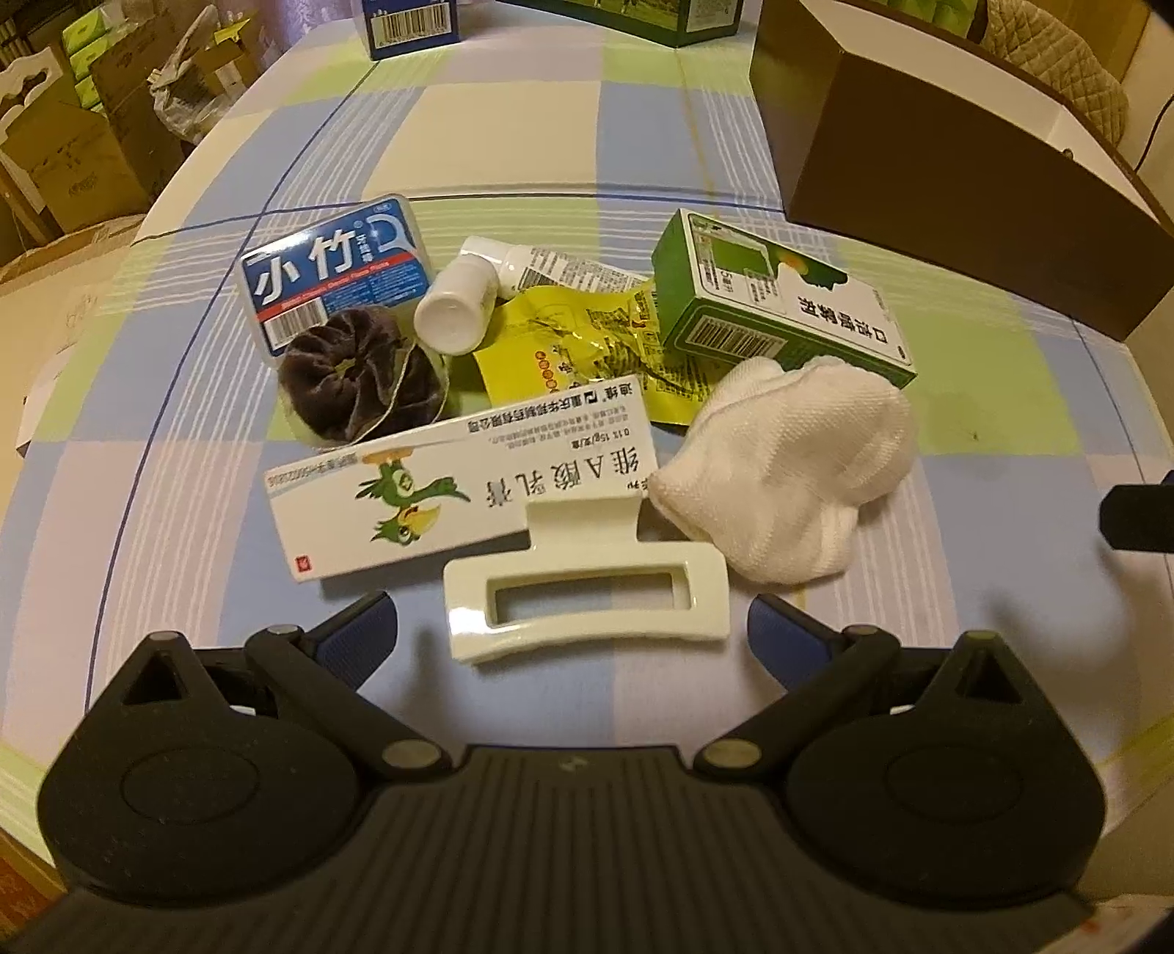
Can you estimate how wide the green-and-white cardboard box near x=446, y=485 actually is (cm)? 3.9
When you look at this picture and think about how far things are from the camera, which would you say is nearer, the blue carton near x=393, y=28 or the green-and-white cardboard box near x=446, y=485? green-and-white cardboard box
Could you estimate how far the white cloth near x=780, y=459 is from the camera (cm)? 15.9
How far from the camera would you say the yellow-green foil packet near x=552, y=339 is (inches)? 8.3
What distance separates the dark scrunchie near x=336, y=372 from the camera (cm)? 19.1
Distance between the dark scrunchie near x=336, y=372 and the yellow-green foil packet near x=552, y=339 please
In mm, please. 84
